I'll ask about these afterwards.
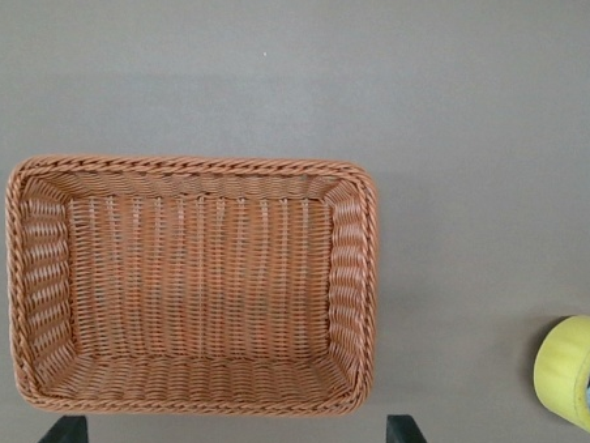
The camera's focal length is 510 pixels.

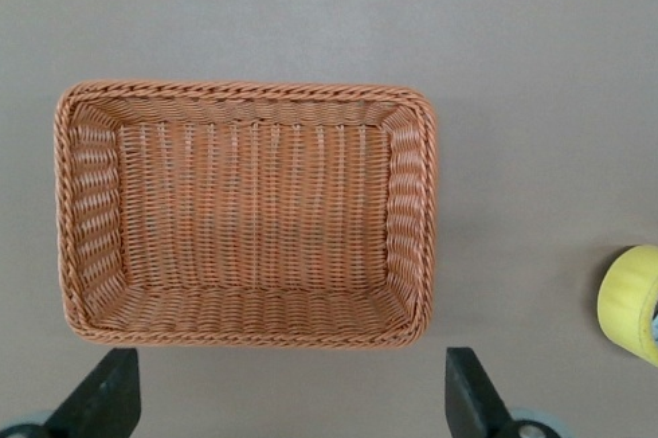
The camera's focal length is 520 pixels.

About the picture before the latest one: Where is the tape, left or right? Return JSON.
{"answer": "right"}
